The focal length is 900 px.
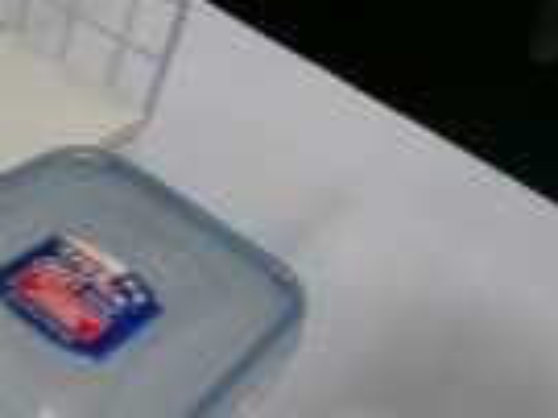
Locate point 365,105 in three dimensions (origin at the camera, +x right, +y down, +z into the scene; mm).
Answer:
(46, -56, 513)

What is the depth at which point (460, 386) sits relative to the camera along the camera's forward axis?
343 millimetres

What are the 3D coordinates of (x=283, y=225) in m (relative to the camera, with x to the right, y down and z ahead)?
(0.001, 0.007, 0.382)

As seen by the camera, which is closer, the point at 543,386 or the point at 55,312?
the point at 55,312

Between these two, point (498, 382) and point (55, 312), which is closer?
point (55, 312)

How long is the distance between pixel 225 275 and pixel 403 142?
0.258 meters

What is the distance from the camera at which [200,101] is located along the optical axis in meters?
0.439

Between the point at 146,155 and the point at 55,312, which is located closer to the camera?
the point at 55,312

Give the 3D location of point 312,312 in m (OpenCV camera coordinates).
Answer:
(0.012, 0.039, 0.342)

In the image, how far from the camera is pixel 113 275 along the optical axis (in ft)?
0.761

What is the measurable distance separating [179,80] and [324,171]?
3.36 inches

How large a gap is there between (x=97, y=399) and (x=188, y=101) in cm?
25.4

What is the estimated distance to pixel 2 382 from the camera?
19.1 centimetres

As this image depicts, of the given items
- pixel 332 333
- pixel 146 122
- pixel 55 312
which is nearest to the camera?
pixel 55 312

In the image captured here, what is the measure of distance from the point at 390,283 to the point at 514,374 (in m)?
0.061

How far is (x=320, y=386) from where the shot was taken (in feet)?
1.017

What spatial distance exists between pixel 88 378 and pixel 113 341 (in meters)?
0.014

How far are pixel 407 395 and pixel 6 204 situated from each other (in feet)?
0.533

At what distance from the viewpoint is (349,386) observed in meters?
0.316

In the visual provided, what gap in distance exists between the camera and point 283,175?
0.415 meters

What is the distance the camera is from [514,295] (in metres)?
0.411

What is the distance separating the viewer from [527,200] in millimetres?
499

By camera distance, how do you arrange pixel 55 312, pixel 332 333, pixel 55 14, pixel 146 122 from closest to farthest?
1. pixel 55 312
2. pixel 332 333
3. pixel 146 122
4. pixel 55 14
